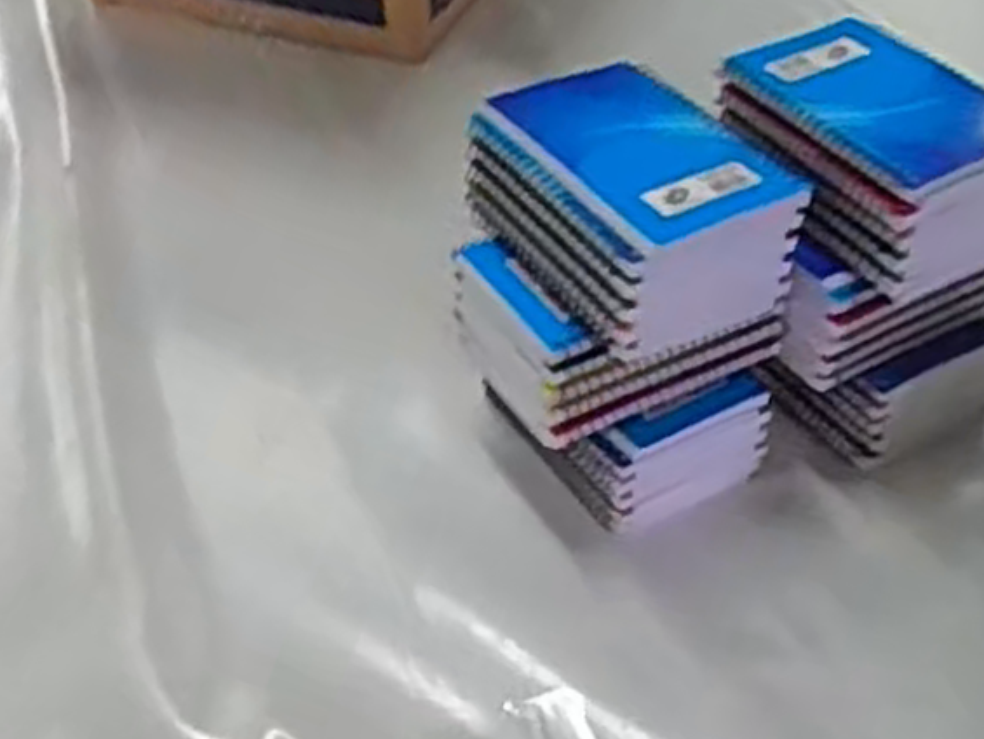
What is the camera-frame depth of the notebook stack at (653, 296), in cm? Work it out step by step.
Opposite edges: (630, 62), (630, 531)
Actual size across the line of sight ≈ 22.0 cm
Size in the image = 531 - 62 = 469 px
Focal length ≈ 1310 px
Depth = focal length · actual size / size in the image = 1310 · 22.0 / 469 = 61.4 cm
